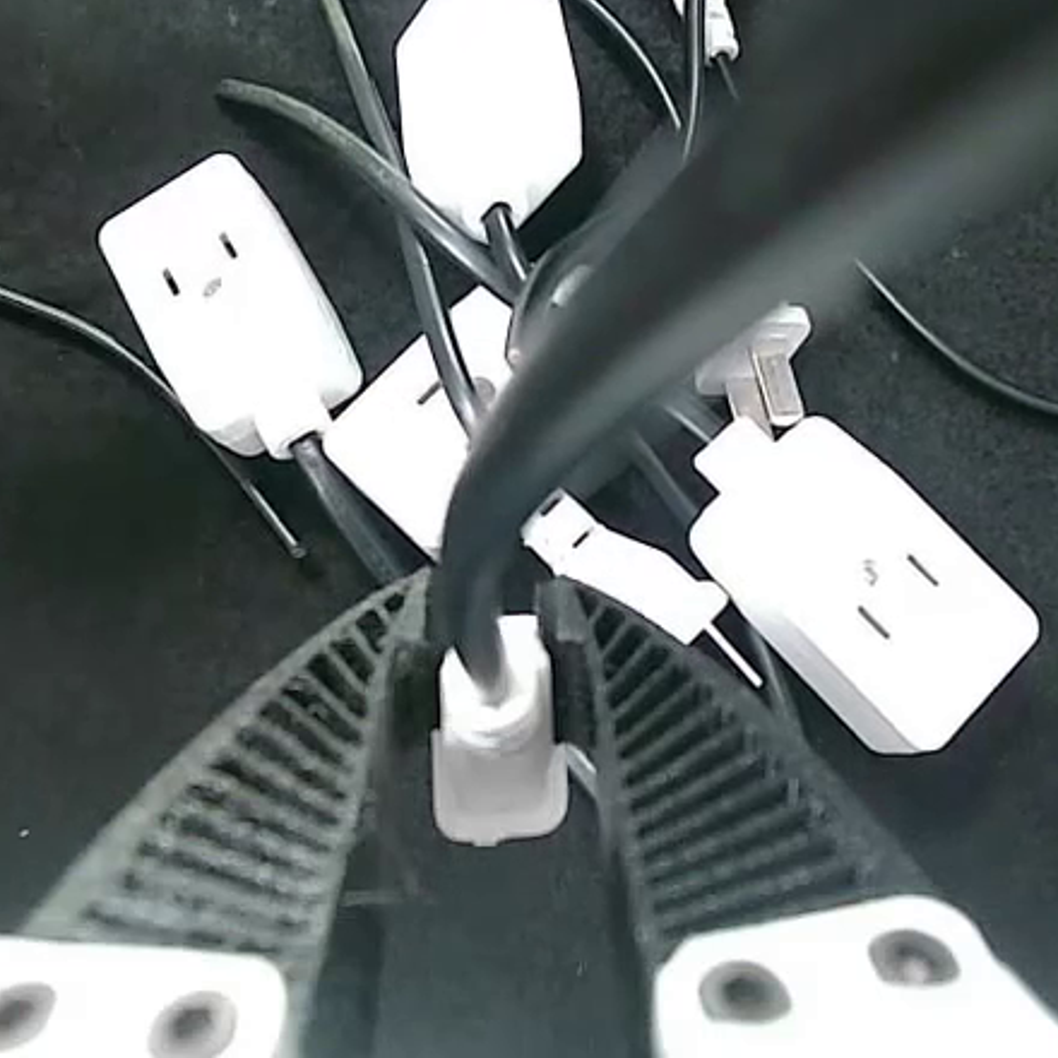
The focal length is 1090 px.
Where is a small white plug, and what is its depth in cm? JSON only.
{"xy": [496, 756], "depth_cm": 11.9}
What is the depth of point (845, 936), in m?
0.08
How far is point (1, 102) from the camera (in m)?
0.23
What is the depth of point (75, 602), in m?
0.19
